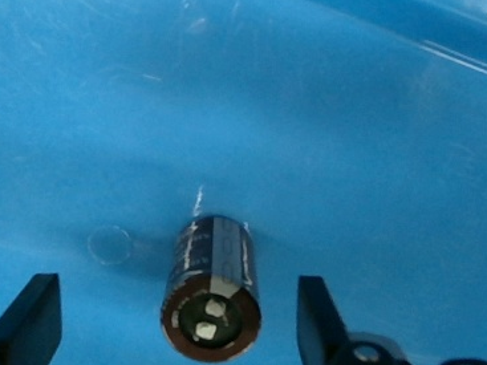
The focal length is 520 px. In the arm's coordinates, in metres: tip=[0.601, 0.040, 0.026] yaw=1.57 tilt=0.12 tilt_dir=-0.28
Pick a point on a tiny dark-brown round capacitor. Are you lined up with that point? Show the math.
Tiny dark-brown round capacitor: at (212, 287)
Spot straight below the gripper: (177, 314)
Gap right in the image: about 0.012 m
Gap up in the image: about 0.015 m
Image right, in the arm's axes = (cos(yaw), sin(yaw)) = (cos(1.57), sin(1.57)) = (0.001, 1.000)
Image up, in the arm's axes = (-sin(yaw), cos(yaw)) = (-1.000, 0.001)
Move = gap right * image right + gap up * image up = 0.012 * (0.001, 1.000) + 0.015 * (-1.000, 0.001) = (-0.015, 0.012) m
Goal = tip + move = (0.601, 0.040) + (-0.015, 0.012) = (0.586, 0.052) m
Distance to move = sqrt((-0.015)^2 + 0.012^2) = 0.019 m
Lined up (within 0.02 m)? 0.019 < 0.02, so yes
